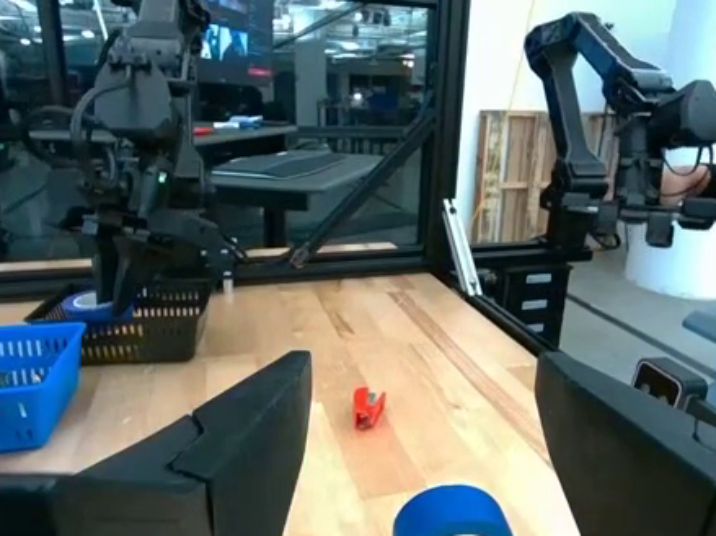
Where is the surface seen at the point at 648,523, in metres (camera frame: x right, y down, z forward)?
(0.038, 0.034, 0.067)

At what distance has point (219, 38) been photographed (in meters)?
1.475

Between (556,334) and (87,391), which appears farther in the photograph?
(556,334)

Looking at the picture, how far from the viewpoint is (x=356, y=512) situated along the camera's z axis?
33.3 cm

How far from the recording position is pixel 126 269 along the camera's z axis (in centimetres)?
49.0

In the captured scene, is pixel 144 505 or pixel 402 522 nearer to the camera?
pixel 144 505

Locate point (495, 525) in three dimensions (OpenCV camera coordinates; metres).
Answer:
(0.068, 0.128, 0.256)

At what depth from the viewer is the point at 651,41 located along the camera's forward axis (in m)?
3.472

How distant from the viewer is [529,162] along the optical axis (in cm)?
357.5

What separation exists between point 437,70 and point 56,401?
0.586 metres

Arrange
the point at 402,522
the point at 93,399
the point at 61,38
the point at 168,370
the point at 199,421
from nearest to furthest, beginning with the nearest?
the point at 199,421, the point at 402,522, the point at 93,399, the point at 168,370, the point at 61,38

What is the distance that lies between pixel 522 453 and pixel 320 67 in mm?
3455

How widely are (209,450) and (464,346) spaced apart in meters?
0.528

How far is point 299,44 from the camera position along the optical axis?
3.448m

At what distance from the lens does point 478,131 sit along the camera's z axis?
347.2cm

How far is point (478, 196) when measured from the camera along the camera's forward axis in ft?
11.826

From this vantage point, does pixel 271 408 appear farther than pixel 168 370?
No

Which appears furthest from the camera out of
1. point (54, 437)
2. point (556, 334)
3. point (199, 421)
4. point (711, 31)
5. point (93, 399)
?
point (711, 31)

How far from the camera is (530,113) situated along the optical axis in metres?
3.499

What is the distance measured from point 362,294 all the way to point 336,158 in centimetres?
90.6

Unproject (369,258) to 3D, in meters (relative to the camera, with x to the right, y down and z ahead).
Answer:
(0.018, -0.015, 0.813)

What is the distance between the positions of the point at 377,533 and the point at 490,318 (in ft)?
1.266

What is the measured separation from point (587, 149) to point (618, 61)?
14.0cm
